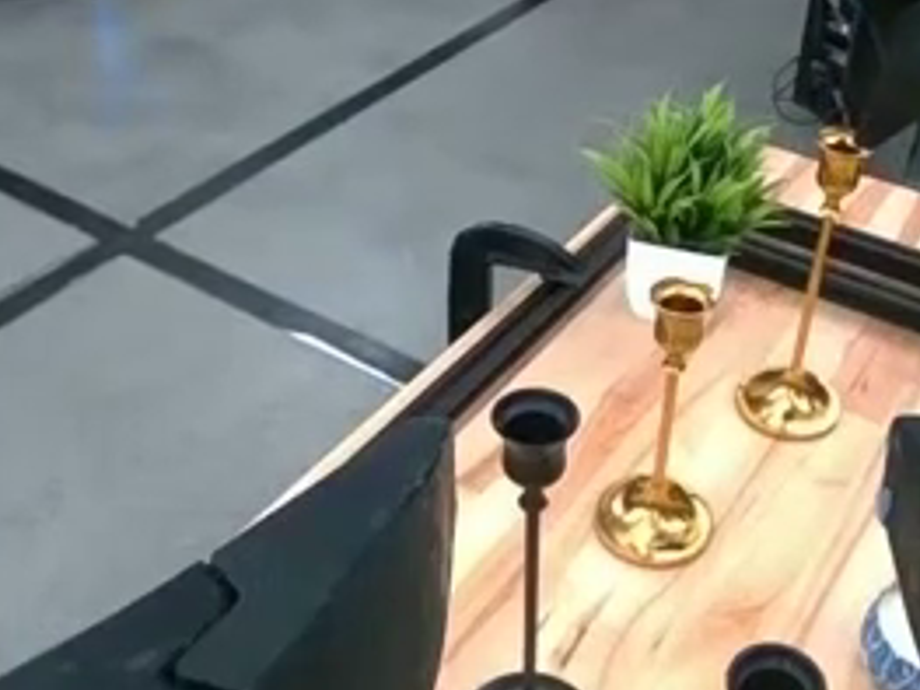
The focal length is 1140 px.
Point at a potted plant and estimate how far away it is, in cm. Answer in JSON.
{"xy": [680, 166], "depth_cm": 76.2}
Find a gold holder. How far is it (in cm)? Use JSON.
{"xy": [788, 404], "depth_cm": 76.8}
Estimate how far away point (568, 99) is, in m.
3.18
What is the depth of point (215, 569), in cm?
7.4
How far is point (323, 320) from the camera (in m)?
2.29
